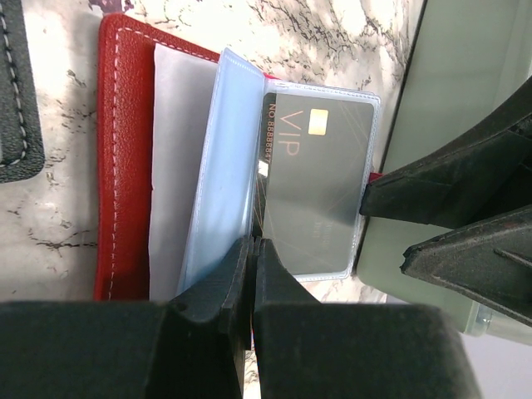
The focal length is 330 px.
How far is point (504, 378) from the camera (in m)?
0.541
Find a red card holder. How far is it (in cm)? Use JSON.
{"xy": [126, 68], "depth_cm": 8.1}
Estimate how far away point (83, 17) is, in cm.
7.7
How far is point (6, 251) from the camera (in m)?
0.074
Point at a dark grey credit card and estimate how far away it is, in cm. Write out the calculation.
Position in the image: (314, 139)
Opposite edges: (302, 274), (320, 98)
Span in pixels = √((320 - 302)² + (274 - 98)²) = 177 px
Real span ≈ 8.4 cm
Depth = focal length × real span / span in pixels = 330 × 8.4 / 177 = 15.7 cm
